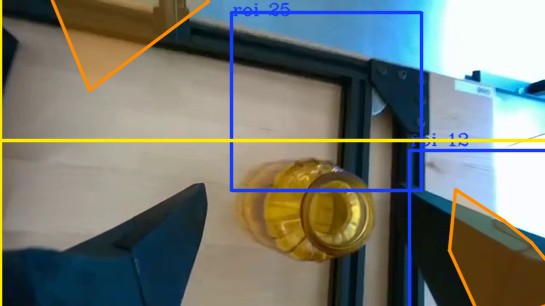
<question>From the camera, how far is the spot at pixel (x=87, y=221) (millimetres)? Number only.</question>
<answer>191</answer>
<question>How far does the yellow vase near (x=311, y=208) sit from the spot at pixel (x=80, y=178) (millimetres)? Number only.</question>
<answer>168</answer>
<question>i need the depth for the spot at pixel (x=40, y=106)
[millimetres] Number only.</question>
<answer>194</answer>
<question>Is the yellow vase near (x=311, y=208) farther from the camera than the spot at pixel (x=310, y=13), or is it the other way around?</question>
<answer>spot at pixel (x=310, y=13)</answer>
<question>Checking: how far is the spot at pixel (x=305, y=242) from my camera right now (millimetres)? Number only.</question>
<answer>123</answer>
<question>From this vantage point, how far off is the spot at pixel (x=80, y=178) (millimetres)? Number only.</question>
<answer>194</answer>
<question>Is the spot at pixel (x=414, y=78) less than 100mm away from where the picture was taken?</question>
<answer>No.</answer>
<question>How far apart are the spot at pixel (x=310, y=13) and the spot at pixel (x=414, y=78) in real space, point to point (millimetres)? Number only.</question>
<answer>123</answer>
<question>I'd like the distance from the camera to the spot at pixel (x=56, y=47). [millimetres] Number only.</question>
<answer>202</answer>
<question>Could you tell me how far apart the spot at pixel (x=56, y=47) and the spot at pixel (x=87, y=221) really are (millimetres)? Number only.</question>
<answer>130</answer>
